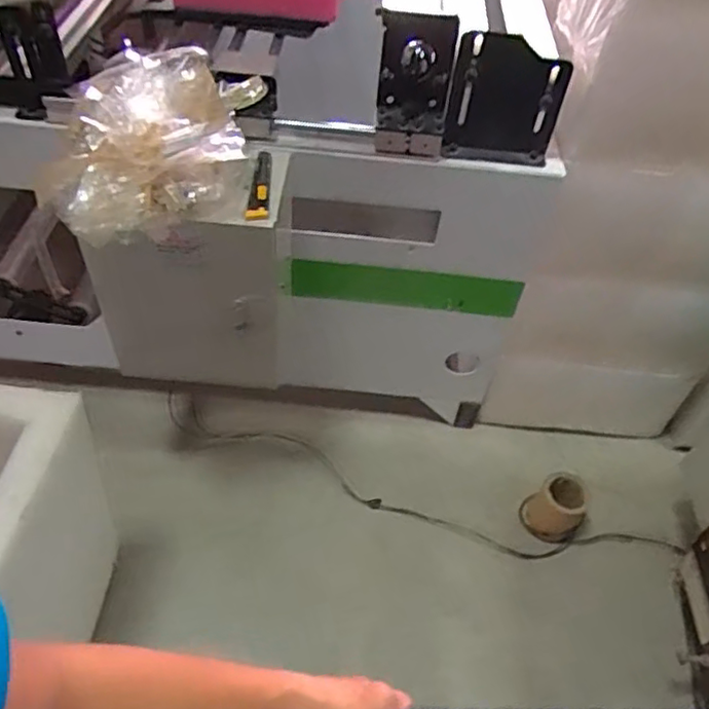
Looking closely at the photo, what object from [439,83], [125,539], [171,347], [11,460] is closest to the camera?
[11,460]

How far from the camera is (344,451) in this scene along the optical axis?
150.8 centimetres

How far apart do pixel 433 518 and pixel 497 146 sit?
0.803 meters

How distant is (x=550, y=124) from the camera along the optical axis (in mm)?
1057

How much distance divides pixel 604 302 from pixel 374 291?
17.99 inches

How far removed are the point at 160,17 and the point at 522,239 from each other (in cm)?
75.1

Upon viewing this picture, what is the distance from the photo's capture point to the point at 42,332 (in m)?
1.482

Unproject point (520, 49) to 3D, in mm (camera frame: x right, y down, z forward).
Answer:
(244, -447, 962)

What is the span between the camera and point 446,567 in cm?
141.3

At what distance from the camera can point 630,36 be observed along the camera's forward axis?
3.115 feet

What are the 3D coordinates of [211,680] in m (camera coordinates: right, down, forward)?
(-0.096, 0.220, 0.441)

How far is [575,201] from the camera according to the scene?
3.643ft

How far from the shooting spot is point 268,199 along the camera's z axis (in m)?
0.965

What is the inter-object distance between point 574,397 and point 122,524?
3.461 feet

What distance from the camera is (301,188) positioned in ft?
3.619

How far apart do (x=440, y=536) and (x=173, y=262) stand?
844 millimetres

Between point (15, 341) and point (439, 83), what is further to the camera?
point (15, 341)

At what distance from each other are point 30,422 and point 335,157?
0.615 m

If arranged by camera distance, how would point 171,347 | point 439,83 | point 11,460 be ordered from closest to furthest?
point 11,460 → point 439,83 → point 171,347

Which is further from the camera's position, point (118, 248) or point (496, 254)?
point (496, 254)

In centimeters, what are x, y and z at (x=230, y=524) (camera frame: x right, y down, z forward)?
(-27.4, 37.6, 144.9)

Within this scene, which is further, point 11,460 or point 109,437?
point 109,437

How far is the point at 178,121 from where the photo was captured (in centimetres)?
89.2
